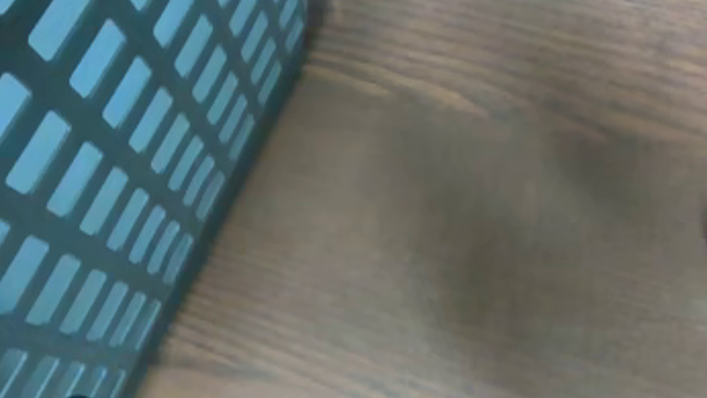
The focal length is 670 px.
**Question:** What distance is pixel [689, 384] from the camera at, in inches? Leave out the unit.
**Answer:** 12.9

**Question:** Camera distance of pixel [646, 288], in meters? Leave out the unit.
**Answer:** 0.349

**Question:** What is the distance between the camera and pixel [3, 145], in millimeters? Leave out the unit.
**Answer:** 199

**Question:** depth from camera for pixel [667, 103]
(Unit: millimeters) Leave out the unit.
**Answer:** 385

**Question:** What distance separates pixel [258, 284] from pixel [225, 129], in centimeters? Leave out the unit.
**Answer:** 9.8

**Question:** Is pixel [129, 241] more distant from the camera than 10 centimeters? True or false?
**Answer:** True

